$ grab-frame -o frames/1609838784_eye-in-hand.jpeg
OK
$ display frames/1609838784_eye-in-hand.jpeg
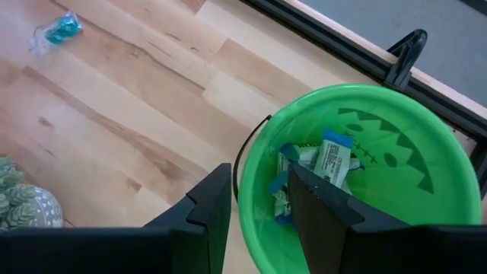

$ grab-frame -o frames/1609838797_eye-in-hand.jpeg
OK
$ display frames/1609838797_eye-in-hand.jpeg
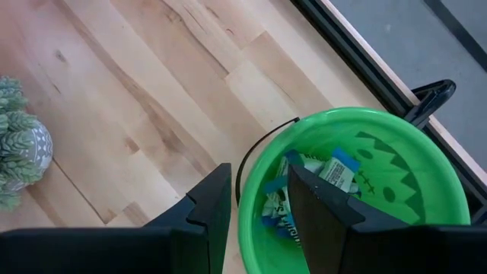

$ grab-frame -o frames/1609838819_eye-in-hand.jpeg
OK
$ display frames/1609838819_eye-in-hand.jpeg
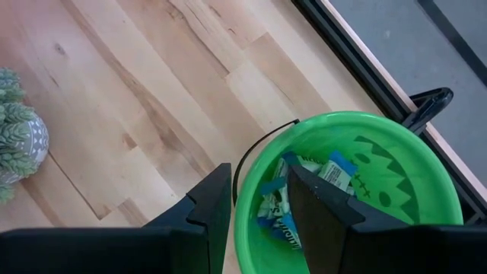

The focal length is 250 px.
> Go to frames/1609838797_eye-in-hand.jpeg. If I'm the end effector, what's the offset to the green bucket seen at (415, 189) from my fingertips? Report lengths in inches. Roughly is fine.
Right: 5 inches; down: 2 inches; forward: 3 inches
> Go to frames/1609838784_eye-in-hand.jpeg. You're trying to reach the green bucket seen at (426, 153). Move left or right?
Right
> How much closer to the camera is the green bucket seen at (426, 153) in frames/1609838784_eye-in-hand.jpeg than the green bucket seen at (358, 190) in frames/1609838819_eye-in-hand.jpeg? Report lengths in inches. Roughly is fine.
3 inches
